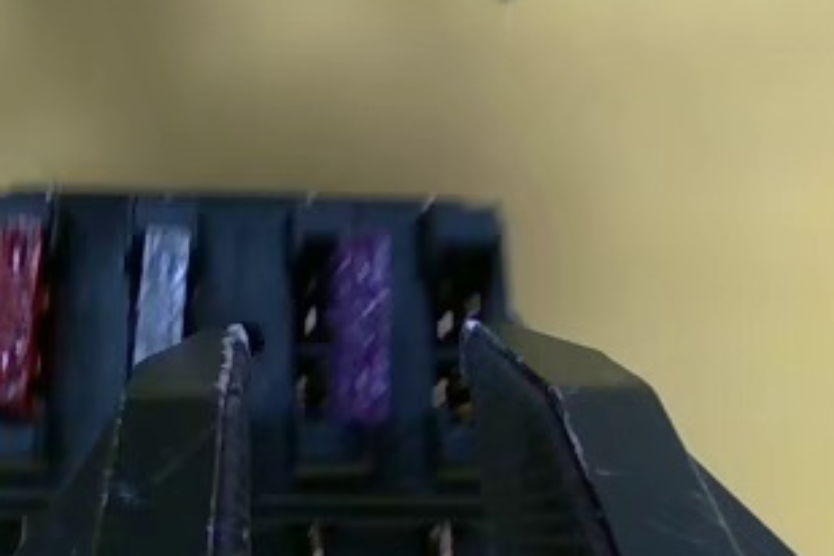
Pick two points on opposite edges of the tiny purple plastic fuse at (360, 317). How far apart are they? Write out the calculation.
True size ≈ 2.1 cm
Endpoints: (360, 236), (360, 422)
Size in the image = 422 - 236 = 186 px
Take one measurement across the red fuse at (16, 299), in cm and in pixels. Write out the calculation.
True size ≈ 2.2 cm
Endpoints: (3, 413), (26, 220)
Size in the image = sqrt((26 - 3)^2 + (413 - 220)^2) = 194 px
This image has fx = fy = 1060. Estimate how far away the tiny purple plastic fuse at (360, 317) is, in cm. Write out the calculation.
Distance = focal length * true size / size in the image = 1060 * 2.1 / 186 = 12.0 cm
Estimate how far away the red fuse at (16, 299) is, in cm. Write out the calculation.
Distance = focal length * true size / size in the image = 1060 * 2.2 / 194 = 12.0 cm
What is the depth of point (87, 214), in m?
0.126
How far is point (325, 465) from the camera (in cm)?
11.6
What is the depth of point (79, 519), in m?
0.068
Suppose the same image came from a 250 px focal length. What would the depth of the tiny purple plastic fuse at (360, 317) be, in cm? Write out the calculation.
Distance = focal length * true size / size in the image = 250 * 2.1 / 186 = 2.8 cm
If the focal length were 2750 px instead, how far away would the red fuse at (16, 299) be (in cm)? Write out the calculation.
Distance = focal length * true size / size in the image = 2750 * 2.2 / 194 = 31.2 cm
